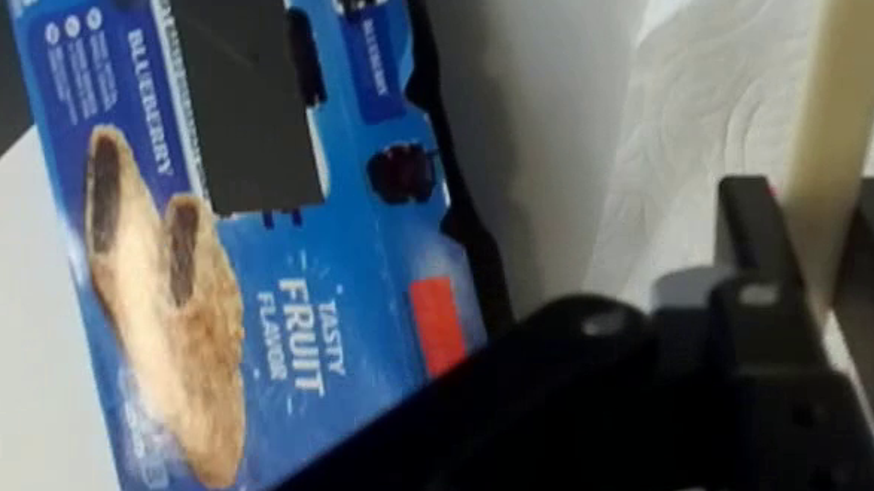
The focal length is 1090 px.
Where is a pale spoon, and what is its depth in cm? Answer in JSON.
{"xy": [847, 61], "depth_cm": 14.6}
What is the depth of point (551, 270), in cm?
35.5
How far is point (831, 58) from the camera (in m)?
0.15
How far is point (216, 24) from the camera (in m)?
0.35
